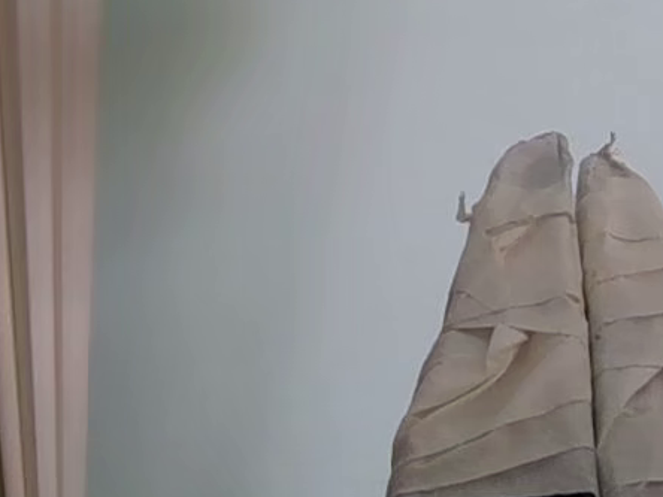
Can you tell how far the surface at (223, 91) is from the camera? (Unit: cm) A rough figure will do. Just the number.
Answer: 27
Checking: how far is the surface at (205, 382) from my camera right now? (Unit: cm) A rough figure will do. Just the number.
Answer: 38
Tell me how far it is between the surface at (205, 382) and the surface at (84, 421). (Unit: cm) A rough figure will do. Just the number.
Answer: 4
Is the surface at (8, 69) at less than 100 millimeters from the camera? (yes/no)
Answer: no
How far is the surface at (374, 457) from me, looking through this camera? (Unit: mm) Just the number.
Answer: 505
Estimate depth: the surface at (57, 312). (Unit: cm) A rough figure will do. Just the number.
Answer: 32
